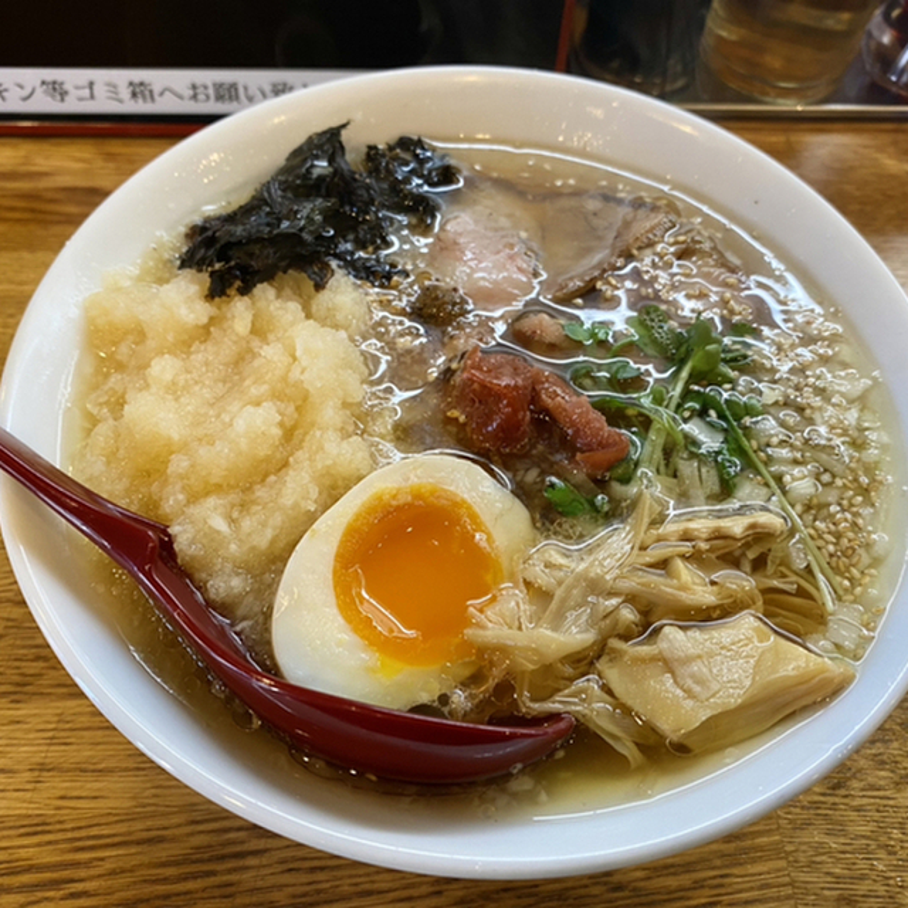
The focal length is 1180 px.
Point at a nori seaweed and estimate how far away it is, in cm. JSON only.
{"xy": [321, 214], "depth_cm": 26.9}
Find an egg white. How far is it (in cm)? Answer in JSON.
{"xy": [317, 605], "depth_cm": 21.7}
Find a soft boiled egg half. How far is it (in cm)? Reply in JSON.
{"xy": [399, 582], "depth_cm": 22.2}
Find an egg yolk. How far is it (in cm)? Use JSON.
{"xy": [414, 573], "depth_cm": 22.2}
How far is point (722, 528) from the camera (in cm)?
22.9
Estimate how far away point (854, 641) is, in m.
0.218
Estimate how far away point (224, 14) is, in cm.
29.4
